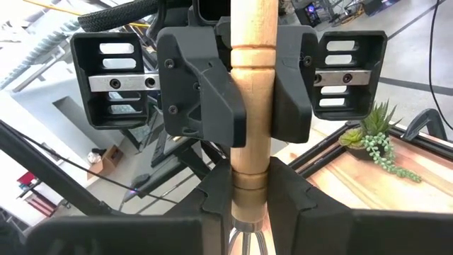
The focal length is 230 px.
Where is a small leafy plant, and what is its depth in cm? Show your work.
Position in the image: (350, 140)
Endpoints: (338, 140), (361, 138)
Apparent size = sqrt((361 - 338)^2 + (140 - 138)^2) = 23 px
Physical size: about 5.4 cm
Distance from the camera = focal length * physical size / apparent size = 230 * 5.4 / 23 = 54.0 cm
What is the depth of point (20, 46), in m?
3.96
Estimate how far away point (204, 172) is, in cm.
117.6
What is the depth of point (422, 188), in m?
0.45
